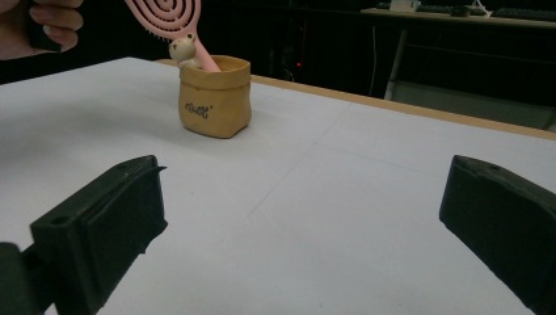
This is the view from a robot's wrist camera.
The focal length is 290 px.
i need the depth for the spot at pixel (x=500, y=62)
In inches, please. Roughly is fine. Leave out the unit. 53
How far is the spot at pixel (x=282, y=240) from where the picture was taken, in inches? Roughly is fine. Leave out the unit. 8
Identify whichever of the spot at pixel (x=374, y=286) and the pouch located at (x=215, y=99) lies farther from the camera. pouch located at (x=215, y=99)
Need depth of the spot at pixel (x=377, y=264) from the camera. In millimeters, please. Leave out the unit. 184
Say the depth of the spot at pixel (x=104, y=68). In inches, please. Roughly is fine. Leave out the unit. 22
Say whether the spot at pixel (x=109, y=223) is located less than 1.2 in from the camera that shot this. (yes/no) No
